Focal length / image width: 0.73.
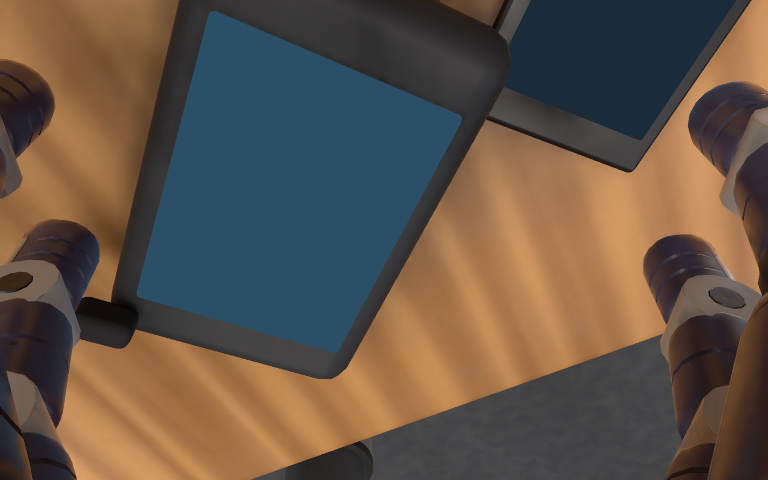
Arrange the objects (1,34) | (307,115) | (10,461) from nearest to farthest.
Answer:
(10,461)
(307,115)
(1,34)

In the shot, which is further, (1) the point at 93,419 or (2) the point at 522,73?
(1) the point at 93,419

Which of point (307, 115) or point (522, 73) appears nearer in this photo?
point (307, 115)

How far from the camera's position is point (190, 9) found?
217 millimetres

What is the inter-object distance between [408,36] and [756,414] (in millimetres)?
187

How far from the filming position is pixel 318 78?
0.228 metres

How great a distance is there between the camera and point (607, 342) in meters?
0.393

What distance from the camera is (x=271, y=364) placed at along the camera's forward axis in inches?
12.63

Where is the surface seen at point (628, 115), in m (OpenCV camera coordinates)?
(0.126, -0.064, 0.289)

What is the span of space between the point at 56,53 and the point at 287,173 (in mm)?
132

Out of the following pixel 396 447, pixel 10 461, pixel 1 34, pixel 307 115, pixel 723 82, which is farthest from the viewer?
pixel 396 447

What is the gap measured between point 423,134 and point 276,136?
0.063 meters

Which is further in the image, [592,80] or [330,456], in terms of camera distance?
[330,456]

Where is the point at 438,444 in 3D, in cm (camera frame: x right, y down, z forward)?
(15.7, 58.8, 161.6)

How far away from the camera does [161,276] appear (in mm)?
278

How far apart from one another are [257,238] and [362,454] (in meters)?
0.841

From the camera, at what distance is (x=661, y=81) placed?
280 mm

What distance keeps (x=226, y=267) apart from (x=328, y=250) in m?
0.051

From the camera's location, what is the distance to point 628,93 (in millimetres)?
283

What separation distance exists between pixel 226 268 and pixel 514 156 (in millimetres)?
165

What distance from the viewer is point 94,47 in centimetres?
27.1

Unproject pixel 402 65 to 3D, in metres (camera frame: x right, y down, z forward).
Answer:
(0.008, -0.071, 0.229)

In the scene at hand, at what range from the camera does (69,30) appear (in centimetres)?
26.7
